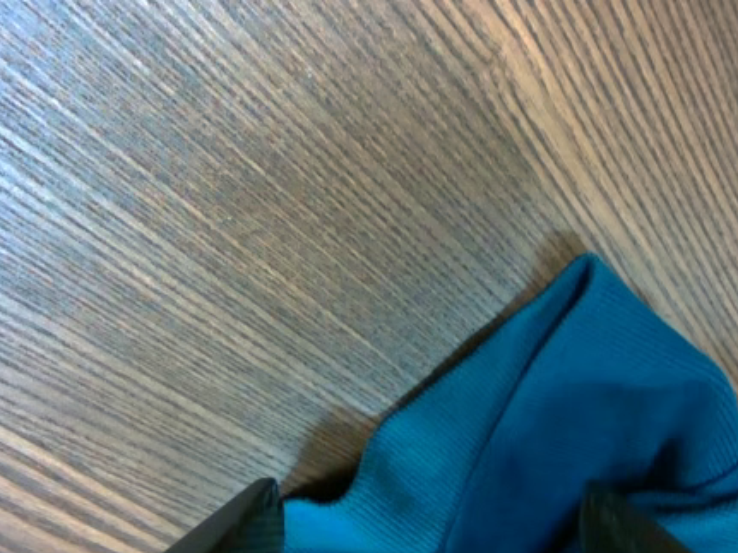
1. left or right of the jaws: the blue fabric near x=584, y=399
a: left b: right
b
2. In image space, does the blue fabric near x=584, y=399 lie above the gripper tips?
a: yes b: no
a
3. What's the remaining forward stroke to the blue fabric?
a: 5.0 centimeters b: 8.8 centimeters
a
